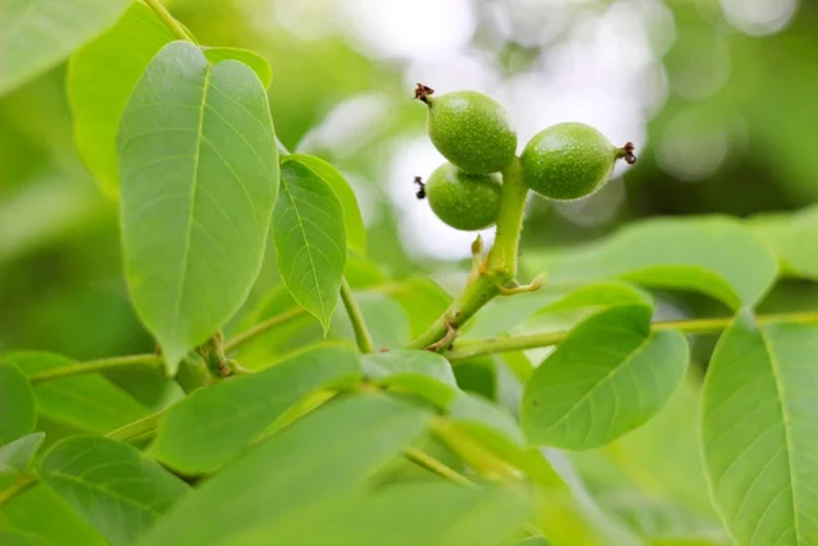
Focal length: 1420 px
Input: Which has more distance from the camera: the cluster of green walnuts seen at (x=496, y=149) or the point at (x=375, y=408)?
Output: cluster of green walnuts seen at (x=496, y=149)
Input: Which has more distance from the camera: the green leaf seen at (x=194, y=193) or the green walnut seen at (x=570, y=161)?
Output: green walnut
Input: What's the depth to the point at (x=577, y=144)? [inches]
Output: 16.4
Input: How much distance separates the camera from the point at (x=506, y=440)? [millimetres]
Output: 328
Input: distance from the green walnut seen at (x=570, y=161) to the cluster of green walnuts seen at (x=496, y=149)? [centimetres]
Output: 2.2
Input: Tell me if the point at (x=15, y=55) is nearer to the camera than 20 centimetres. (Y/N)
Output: N
